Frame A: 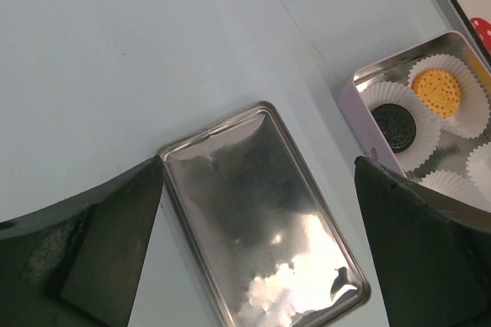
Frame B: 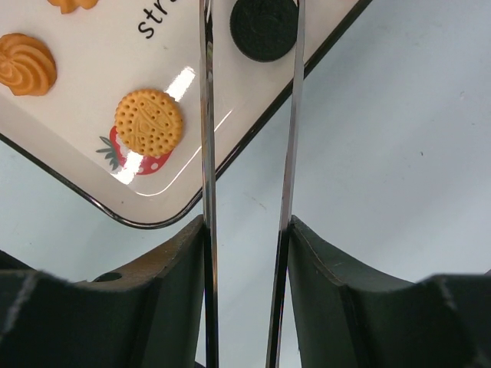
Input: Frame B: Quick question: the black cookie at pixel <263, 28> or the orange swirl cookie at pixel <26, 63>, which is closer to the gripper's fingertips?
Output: black cookie
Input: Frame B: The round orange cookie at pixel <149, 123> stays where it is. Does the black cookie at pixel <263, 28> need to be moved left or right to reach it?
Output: left
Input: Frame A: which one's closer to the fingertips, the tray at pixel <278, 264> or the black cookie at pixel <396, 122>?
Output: tray
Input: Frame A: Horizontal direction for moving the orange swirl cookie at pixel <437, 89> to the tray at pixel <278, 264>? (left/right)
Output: left
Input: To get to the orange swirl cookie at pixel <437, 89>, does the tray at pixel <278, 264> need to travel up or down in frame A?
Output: up
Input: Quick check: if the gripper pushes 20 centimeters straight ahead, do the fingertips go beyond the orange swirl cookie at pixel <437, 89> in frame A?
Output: Yes.
